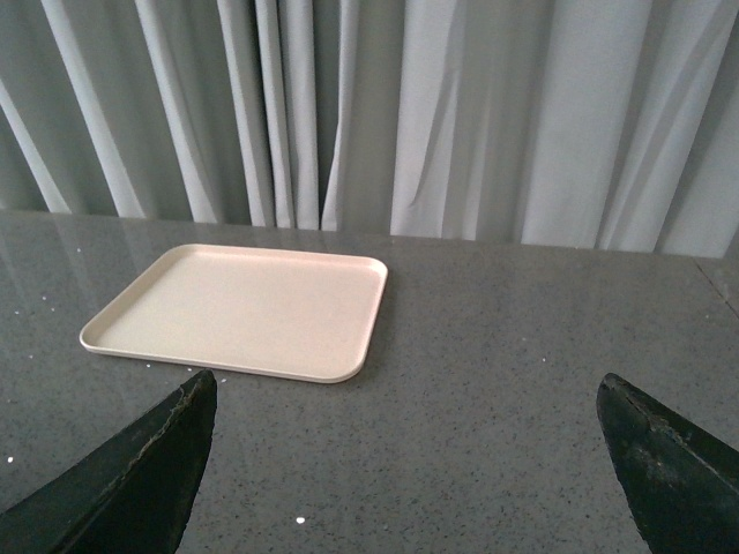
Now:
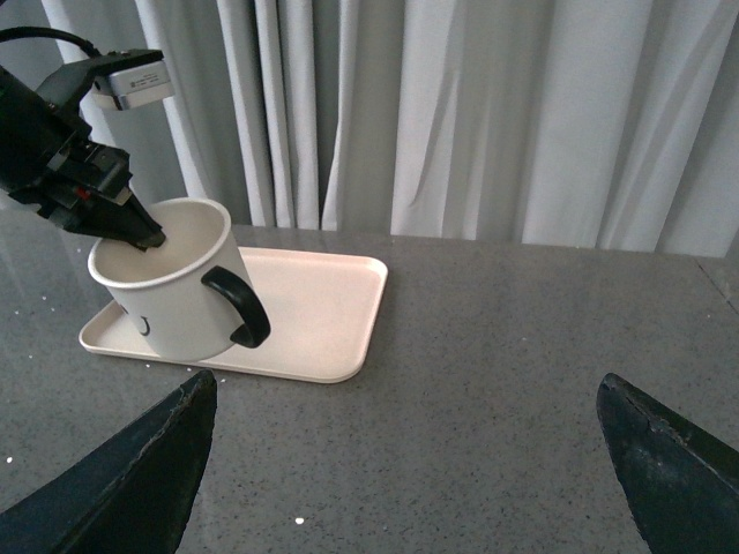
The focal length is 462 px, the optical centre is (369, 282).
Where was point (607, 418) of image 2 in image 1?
on the gripper
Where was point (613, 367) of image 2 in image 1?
[613, 367]
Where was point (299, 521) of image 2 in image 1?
[300, 520]
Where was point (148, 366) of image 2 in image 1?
[148, 366]
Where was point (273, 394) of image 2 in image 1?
[273, 394]
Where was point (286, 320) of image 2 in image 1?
[286, 320]
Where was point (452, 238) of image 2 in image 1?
[451, 238]
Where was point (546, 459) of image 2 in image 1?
[546, 459]
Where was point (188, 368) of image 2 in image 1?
[189, 368]
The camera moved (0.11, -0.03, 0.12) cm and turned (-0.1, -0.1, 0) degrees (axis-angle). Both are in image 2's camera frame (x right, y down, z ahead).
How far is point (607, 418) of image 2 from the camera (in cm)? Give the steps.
In image 1: it moves with the camera, so can't triangulate
Depth ≈ 9.6 cm
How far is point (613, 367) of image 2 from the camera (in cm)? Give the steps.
In image 1: (613, 367)
Lens distortion: small
With the camera's turn undone = (613, 367) rotated by (0.1, 0.1, 0) degrees = (614, 366)
Parallax in x = 614 − 613 = 1 px, too small to triangulate
Depth ≈ 44.7 cm
